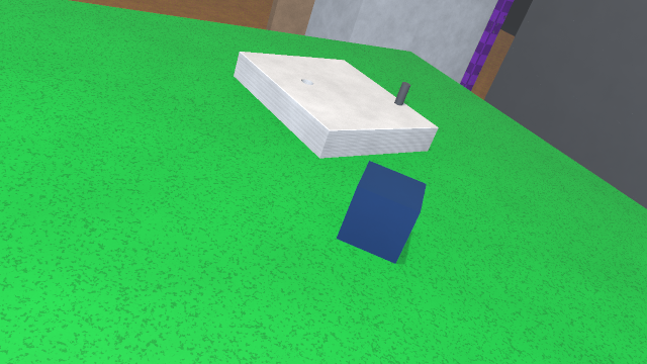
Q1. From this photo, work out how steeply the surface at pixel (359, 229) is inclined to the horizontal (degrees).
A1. Roughly 90°

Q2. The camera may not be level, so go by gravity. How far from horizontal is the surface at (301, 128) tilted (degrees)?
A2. Roughly 90°

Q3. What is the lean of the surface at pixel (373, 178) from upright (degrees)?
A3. Roughly 90°

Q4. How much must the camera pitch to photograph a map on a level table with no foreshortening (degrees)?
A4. Roughly 62°

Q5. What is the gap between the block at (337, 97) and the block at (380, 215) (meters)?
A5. Roughly 0.065 m

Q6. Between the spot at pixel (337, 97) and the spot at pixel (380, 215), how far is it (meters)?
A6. Roughly 0.178 m

